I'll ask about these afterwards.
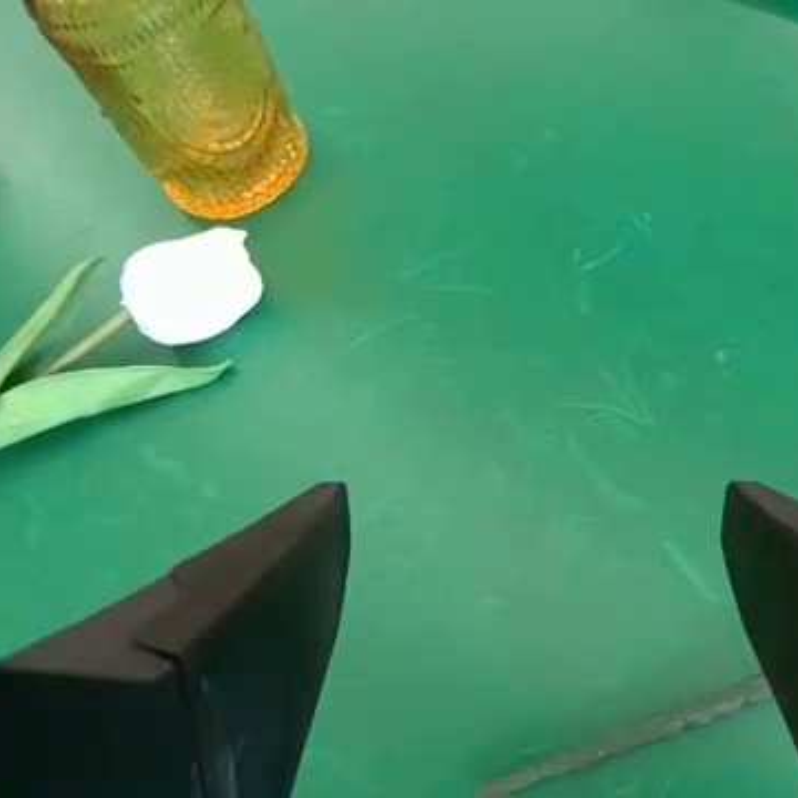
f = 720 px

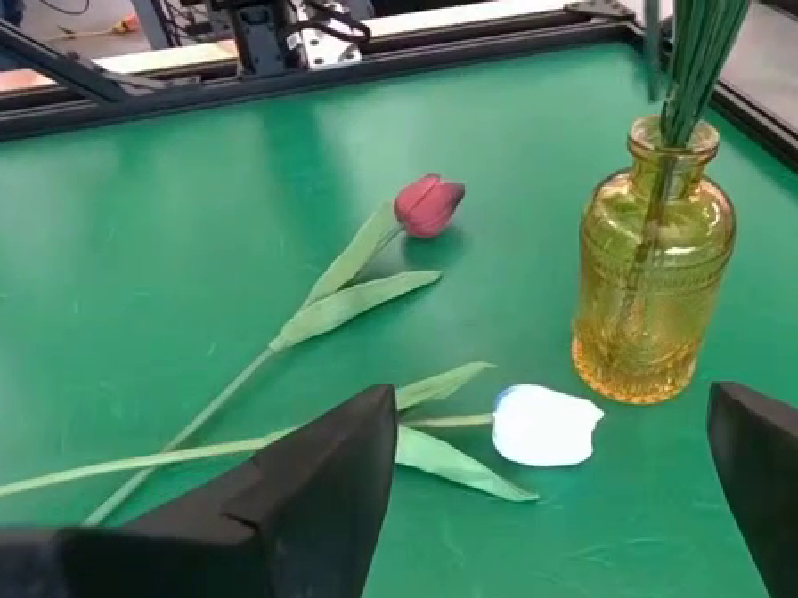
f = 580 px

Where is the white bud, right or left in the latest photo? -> right
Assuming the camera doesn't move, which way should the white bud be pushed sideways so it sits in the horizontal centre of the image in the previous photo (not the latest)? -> right
